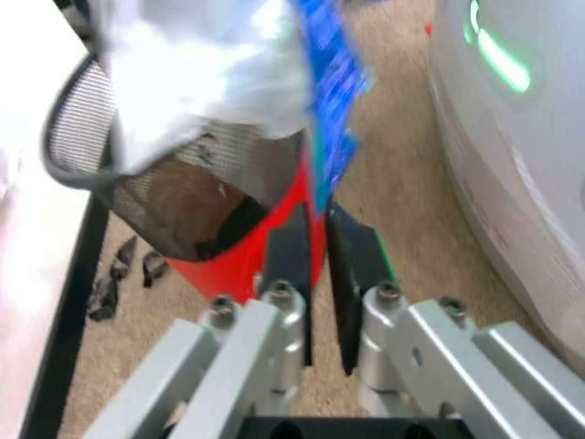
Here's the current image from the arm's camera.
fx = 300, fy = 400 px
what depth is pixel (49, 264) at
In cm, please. 48 cm
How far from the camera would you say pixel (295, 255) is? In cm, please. 10 cm
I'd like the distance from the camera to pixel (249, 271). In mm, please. 280 mm
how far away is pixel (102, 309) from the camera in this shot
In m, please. 0.51 m
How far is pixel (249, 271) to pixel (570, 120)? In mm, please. 251 mm
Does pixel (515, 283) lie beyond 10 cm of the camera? yes
